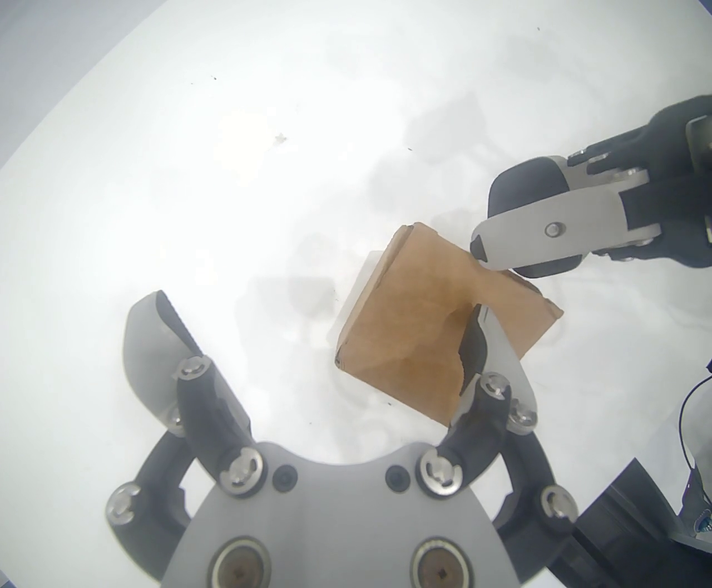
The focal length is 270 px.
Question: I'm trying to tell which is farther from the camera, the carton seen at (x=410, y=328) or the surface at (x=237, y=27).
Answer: the surface at (x=237, y=27)

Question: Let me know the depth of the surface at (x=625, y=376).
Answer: about 214 millimeters

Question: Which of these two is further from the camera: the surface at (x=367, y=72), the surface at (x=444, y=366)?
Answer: the surface at (x=367, y=72)

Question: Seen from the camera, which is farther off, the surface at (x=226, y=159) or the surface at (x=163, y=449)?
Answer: the surface at (x=226, y=159)

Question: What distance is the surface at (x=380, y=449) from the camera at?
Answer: about 214 millimeters

